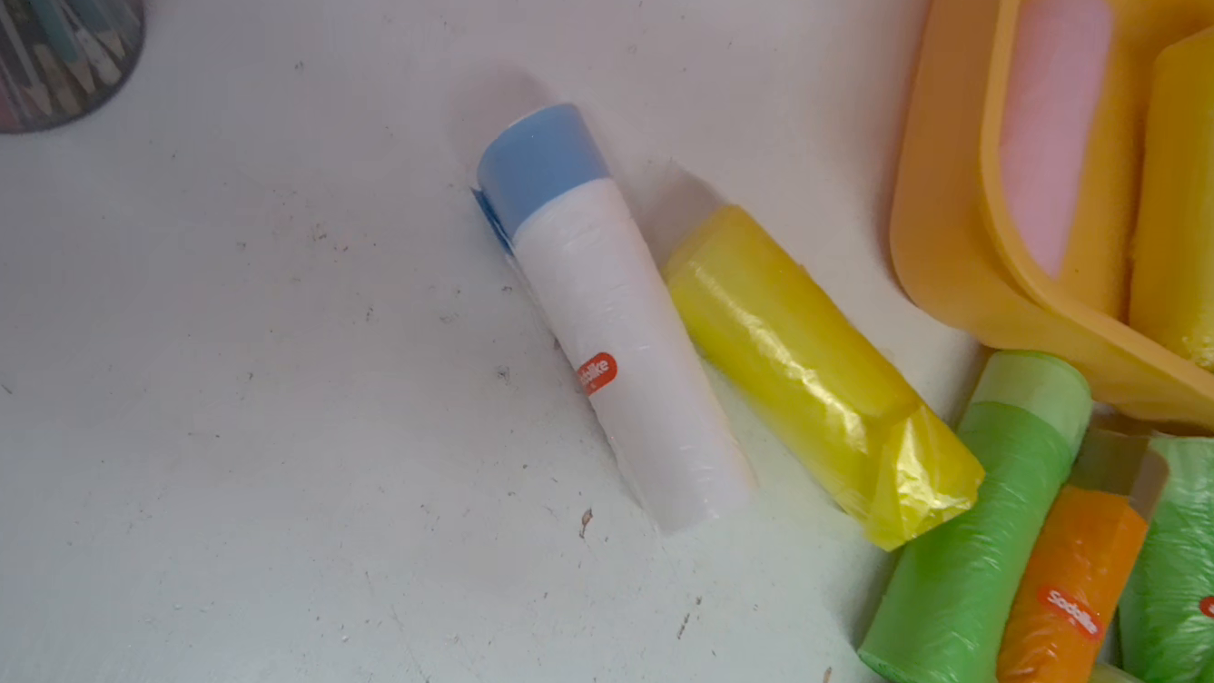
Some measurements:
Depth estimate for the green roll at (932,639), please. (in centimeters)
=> 23.1 cm.
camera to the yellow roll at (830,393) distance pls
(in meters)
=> 0.220 m.
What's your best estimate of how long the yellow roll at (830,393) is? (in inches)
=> 5.4 in.
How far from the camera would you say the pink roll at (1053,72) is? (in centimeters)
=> 27.2 cm.
